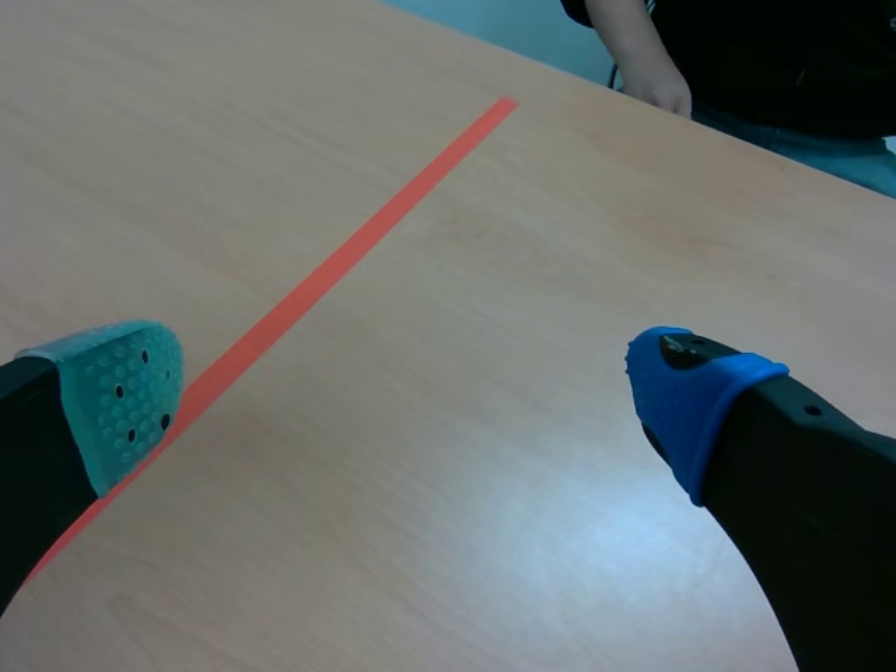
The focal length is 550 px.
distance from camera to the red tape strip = 33.9 cm
